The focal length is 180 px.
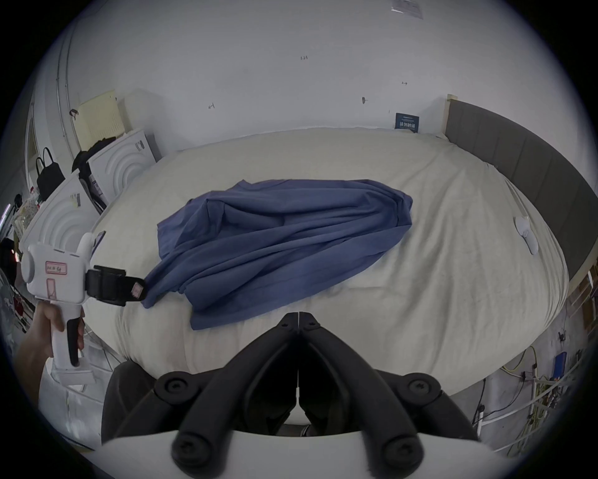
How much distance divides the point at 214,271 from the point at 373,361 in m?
0.237

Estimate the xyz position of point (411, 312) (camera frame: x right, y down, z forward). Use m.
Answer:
(0.148, 0.095, 0.189)

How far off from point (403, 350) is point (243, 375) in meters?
0.199

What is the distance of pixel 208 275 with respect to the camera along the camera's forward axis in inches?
8.94

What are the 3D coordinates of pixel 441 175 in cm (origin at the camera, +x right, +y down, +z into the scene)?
(44.2, -20.0, 40.8)

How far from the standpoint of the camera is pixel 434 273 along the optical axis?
21.9cm

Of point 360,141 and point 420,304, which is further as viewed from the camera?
point 360,141

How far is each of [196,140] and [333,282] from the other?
142.5 cm

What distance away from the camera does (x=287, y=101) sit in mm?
869

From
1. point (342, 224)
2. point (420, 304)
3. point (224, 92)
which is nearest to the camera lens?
point (420, 304)

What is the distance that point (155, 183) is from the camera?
0.601 m

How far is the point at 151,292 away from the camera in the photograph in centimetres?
23.0

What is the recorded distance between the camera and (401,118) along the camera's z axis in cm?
84.3

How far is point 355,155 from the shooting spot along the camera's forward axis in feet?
1.713

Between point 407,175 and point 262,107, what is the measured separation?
97.6cm

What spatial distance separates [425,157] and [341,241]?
554mm

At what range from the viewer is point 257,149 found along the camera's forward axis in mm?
652

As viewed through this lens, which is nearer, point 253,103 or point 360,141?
point 360,141

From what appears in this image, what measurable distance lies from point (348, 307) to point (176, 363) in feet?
0.813

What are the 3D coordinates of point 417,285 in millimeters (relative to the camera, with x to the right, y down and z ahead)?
(170, 65, 213)

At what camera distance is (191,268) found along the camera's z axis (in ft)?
0.763

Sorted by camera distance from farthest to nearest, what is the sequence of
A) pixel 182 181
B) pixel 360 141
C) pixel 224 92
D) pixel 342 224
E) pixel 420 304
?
pixel 224 92 → pixel 360 141 → pixel 182 181 → pixel 342 224 → pixel 420 304

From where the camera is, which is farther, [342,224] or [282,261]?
[342,224]
